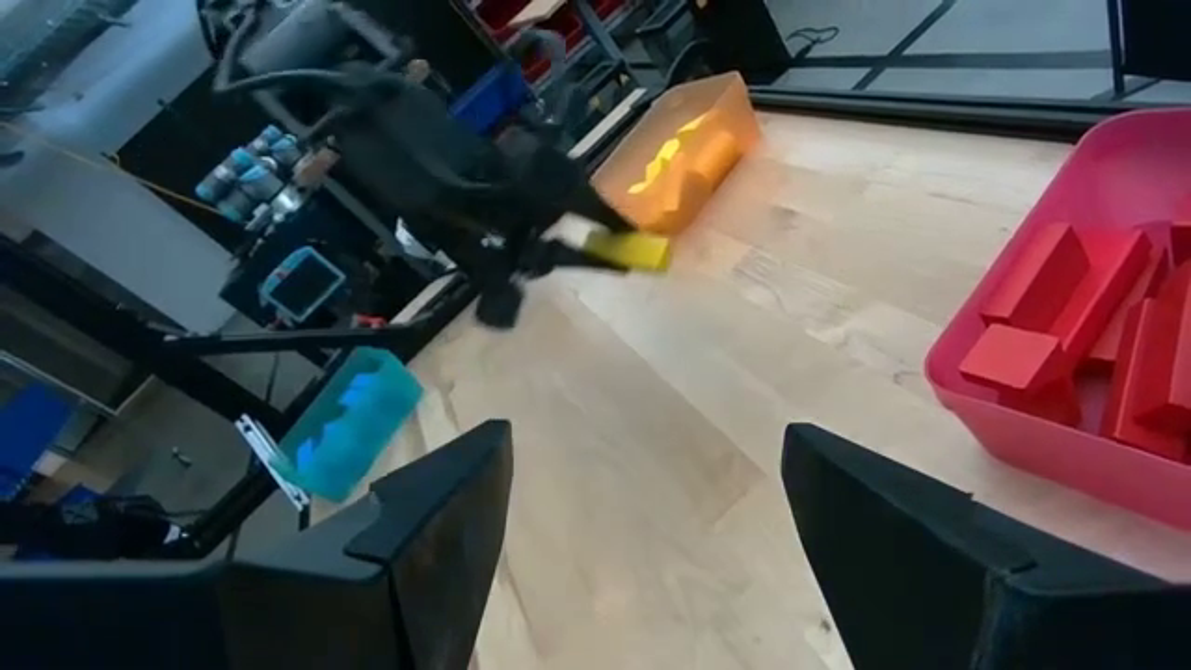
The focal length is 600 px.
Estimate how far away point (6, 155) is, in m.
4.08
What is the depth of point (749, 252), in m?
0.53
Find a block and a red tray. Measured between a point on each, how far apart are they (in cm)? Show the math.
Block: at (1024, 306), depth: about 28.1 cm
Red tray: at (1123, 183), depth: about 31.1 cm
Gap in the image plane: about 9.8 cm
Depth gap = 31.1 - 28.1 = 3.0 cm
Distance = sqrt(gap in the image plane^2 + depth gap^2) = sqrt(9.8^2 + 3.0^2) = 10.2 cm
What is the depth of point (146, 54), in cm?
412.9
